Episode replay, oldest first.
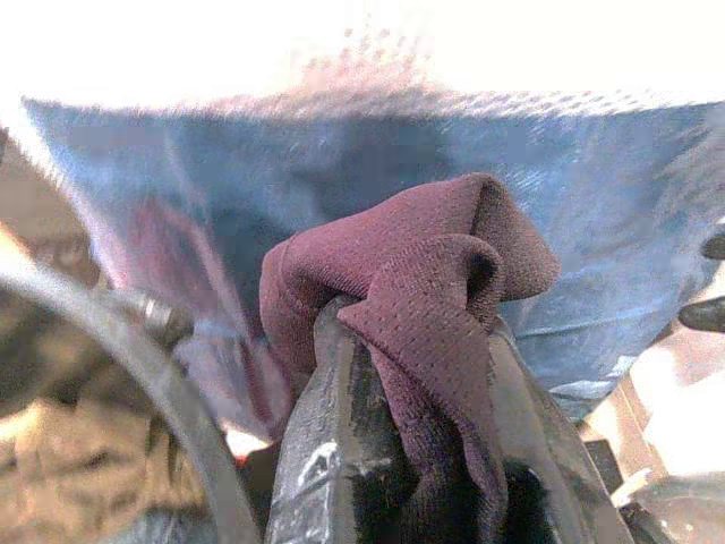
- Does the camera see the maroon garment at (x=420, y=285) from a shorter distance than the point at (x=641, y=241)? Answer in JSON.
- {"value": true}
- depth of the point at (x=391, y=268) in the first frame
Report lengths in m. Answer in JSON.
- {"value_m": 0.07}
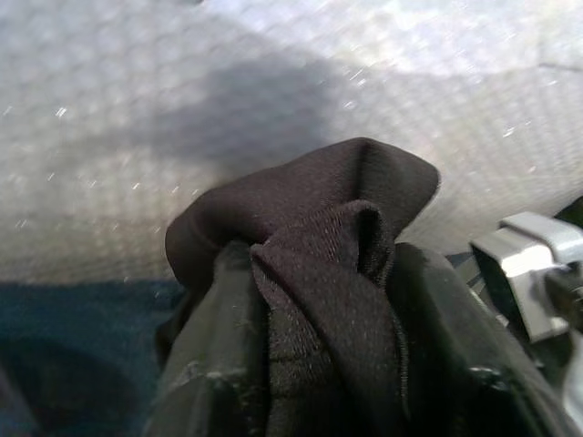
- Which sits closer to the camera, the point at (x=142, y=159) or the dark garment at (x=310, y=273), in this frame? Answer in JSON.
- {"value": "dark garment at (x=310, y=273)"}
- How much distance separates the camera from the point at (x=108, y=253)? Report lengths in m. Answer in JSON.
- {"value_m": 0.18}
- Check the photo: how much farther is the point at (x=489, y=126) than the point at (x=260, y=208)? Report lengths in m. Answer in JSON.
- {"value_m": 0.08}
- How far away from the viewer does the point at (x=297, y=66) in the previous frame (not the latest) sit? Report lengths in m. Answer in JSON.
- {"value_m": 0.18}
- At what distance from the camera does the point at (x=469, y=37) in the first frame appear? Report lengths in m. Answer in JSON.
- {"value_m": 0.18}
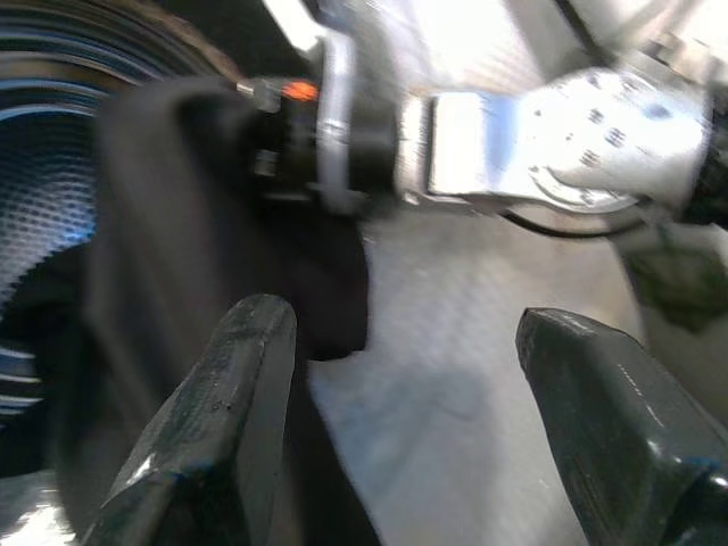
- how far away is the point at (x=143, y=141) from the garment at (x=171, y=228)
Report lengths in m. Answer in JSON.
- {"value_m": 0.03}
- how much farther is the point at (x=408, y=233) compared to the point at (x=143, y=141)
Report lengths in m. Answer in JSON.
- {"value_m": 0.12}
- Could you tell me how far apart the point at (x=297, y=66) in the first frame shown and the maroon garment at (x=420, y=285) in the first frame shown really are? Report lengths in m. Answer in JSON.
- {"value_m": 0.15}
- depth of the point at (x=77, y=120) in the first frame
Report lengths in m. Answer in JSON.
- {"value_m": 0.21}
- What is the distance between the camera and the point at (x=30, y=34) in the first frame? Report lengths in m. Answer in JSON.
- {"value_m": 0.16}
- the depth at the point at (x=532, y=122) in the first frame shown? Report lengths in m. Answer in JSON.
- {"value_m": 0.22}
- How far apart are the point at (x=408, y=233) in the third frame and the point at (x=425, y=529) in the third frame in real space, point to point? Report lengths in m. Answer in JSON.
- {"value_m": 0.17}
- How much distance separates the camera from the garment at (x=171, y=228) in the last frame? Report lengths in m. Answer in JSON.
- {"value_m": 0.15}
